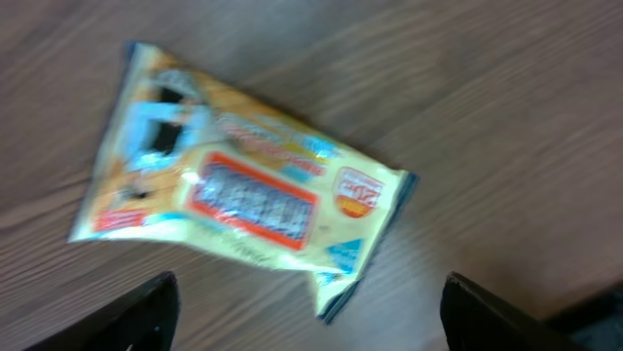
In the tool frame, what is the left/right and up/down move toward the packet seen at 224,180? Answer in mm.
Move 61 mm to the left and 27 mm down.

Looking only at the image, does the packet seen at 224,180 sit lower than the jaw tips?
No.

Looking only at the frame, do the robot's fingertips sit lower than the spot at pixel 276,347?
No.

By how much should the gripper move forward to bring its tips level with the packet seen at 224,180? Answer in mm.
About 132 mm.

